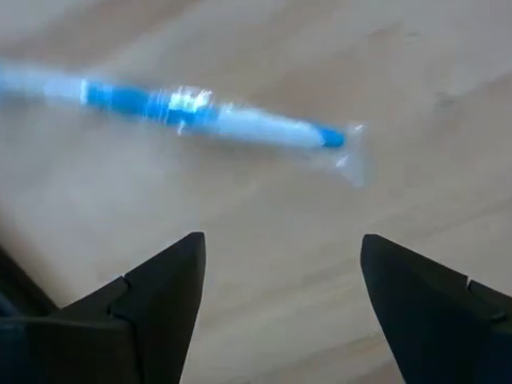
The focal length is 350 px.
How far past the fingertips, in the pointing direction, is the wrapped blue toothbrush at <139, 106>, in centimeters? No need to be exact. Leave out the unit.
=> 6
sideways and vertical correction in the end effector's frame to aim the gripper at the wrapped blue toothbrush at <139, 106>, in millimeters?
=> left by 62 and up by 40
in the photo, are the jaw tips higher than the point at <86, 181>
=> no
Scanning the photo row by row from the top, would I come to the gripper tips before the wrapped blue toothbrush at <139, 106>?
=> no
